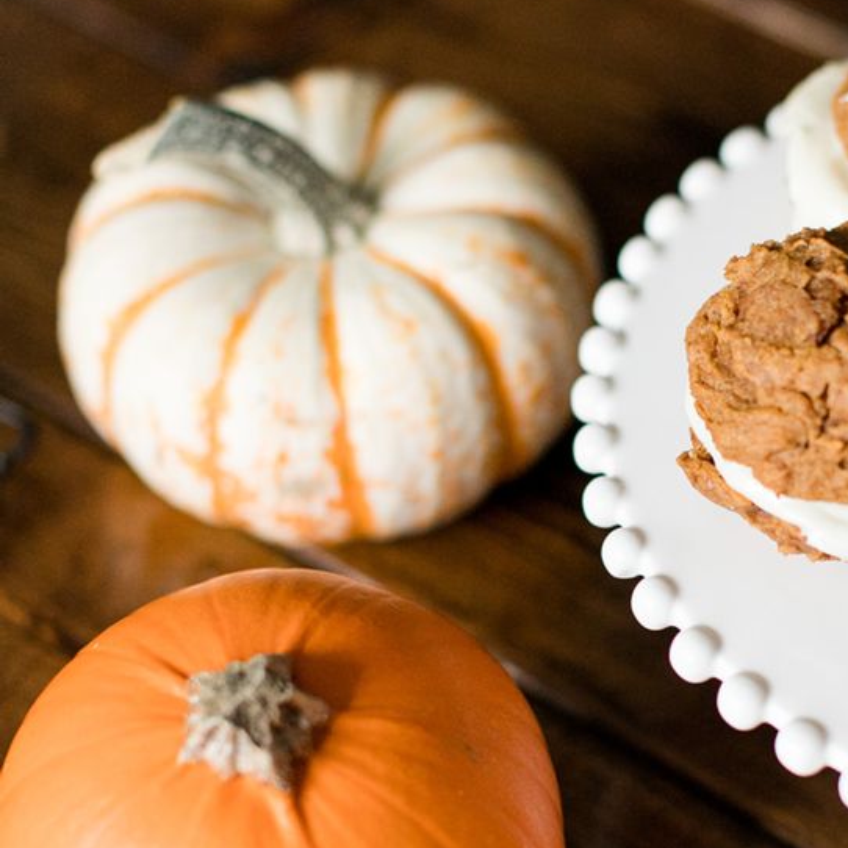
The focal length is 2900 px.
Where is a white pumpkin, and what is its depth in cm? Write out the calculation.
Pixel: (327, 302)
Endpoints: (60, 321), (593, 288)
Size in pixels = √((593 - 60)² + (321 - 288)²) = 534 px
Real size ≈ 10.9 cm
Depth = focal length × real size / size in pixels = 2900 × 10.9 / 534 = 59.2 cm
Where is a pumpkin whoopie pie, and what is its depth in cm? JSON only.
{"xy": [845, 395], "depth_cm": 47.8}
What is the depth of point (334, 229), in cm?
59.3
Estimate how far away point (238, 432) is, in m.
0.58
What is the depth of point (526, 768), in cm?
51.8
